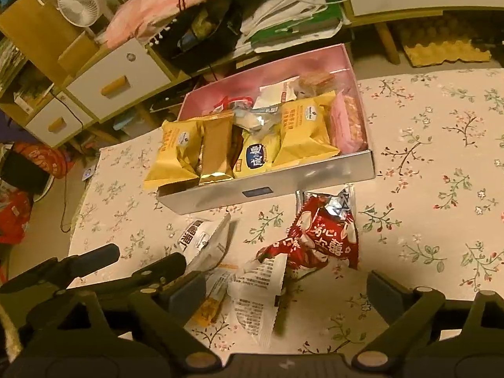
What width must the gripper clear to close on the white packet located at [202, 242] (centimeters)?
5.2
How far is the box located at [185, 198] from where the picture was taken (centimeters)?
33.0
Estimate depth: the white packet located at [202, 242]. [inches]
11.4
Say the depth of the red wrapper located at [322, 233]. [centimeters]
25.5
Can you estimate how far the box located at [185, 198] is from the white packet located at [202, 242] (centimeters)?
6.9
